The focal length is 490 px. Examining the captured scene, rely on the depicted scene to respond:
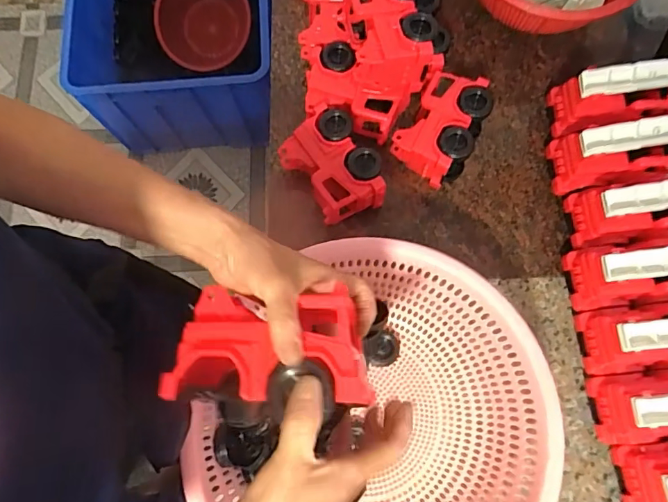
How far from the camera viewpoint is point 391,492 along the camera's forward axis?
0.619m

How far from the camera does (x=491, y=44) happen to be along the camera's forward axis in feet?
2.659

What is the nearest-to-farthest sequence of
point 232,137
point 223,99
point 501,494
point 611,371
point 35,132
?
point 35,132 → point 501,494 → point 611,371 → point 223,99 → point 232,137

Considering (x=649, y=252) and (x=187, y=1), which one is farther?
(x=187, y=1)

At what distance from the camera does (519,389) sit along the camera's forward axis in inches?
22.06

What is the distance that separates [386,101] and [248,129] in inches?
28.17

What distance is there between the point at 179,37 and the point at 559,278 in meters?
1.337

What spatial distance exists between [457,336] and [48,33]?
1.664 metres

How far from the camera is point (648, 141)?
2.040 feet

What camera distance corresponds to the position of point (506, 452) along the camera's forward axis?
0.574 m

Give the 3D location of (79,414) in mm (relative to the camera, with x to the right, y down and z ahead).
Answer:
(-143, 92, 274)

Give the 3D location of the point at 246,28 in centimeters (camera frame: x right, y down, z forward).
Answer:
(-26.0, -66.2, 144.8)

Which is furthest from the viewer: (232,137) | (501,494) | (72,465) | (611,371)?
(232,137)

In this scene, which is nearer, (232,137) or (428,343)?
(428,343)

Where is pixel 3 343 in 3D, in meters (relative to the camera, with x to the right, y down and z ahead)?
(-0.150, 0.042, 0.221)

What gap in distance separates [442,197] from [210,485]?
1.620 ft

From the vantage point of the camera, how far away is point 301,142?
67.1 cm

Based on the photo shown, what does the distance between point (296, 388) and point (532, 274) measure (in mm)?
490

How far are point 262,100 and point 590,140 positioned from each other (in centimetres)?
78.8

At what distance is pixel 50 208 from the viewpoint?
366mm

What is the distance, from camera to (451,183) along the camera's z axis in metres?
0.734

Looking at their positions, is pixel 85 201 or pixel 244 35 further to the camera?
pixel 244 35

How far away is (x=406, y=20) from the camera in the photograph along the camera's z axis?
62.5cm
